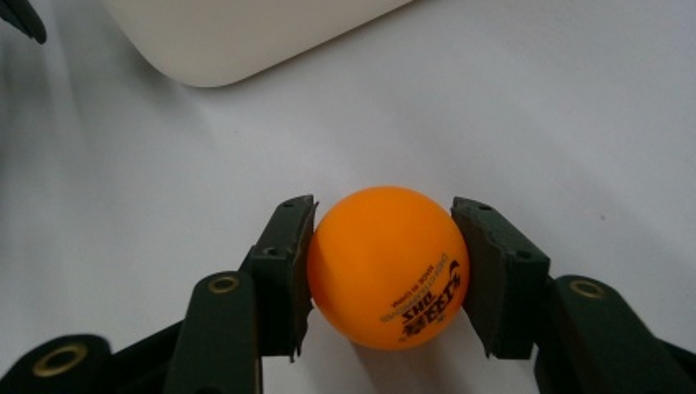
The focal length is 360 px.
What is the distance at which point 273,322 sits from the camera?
0.06 meters

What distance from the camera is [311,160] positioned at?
5.73 inches

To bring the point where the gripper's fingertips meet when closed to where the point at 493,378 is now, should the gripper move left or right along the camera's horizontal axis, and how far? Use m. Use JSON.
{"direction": "right", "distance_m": 0.033}

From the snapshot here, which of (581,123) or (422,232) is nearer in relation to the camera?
(422,232)

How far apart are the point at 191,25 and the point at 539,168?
0.458ft

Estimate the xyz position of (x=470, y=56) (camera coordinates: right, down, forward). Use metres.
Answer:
(0.057, -0.065, 0.164)

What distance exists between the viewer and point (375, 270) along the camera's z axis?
0.06 metres

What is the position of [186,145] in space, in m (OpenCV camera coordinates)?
(-0.070, -0.022, 0.156)

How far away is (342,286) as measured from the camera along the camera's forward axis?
66mm

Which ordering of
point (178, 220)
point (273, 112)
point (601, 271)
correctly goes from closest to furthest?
point (601, 271)
point (178, 220)
point (273, 112)

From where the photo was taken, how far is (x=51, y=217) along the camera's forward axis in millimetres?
145

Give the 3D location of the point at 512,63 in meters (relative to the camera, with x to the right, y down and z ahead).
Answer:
(0.074, -0.060, 0.159)

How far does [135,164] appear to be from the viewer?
6.03 inches

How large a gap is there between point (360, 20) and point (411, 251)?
0.454ft

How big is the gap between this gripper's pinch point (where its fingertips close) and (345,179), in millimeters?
32

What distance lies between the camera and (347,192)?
137 mm

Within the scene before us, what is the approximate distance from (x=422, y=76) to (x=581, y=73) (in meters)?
0.07

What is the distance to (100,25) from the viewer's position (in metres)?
0.20

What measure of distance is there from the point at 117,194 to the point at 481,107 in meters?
0.16

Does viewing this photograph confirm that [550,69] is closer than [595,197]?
No

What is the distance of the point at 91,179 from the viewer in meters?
0.15

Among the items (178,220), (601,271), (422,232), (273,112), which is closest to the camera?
(422,232)

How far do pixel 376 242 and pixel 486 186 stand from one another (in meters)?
0.08

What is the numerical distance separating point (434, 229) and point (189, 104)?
14.2cm

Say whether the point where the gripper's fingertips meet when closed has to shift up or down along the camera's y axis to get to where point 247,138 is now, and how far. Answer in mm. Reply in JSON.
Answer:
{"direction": "up", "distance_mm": 32}

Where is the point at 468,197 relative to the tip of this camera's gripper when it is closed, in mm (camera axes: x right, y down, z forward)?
(36, -6, 18)

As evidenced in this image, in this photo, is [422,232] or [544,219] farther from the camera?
[544,219]
